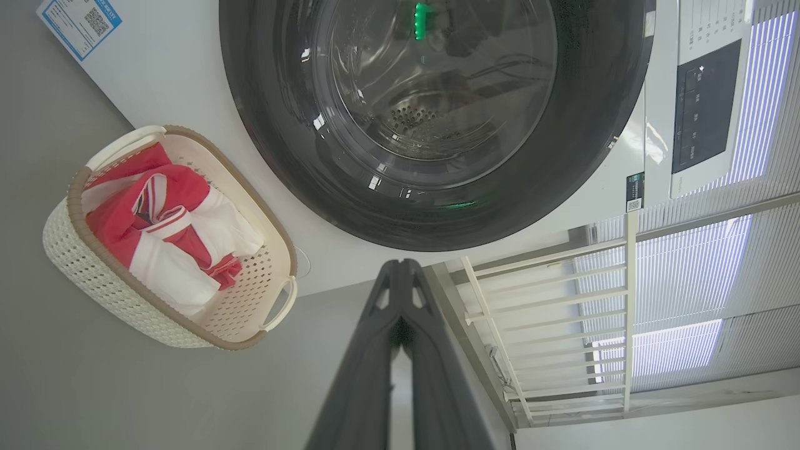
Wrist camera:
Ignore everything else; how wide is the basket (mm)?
290
